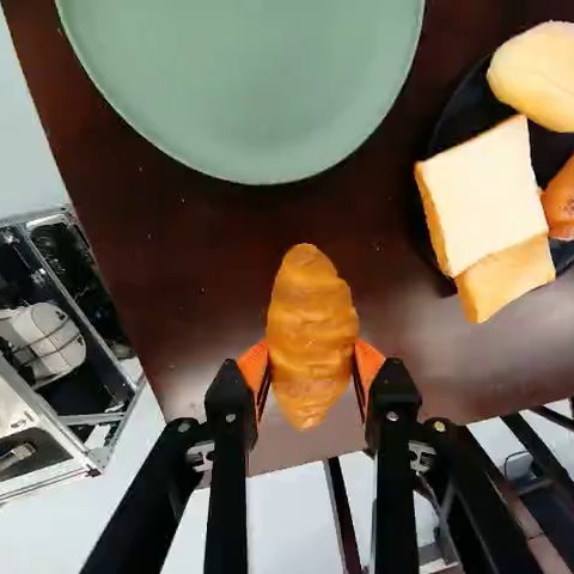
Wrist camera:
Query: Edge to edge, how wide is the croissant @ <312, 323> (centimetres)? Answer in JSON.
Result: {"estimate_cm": 5.2}
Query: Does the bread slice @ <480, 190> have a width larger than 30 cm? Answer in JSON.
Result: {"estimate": false}
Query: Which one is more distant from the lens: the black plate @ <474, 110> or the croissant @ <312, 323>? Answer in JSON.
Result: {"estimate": "black plate"}
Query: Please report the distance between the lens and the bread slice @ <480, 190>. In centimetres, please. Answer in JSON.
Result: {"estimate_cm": 24.8}
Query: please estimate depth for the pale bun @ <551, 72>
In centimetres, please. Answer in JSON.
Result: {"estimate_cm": 20.9}
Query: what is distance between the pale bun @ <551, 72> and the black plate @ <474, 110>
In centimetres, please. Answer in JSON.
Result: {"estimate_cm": 5.8}
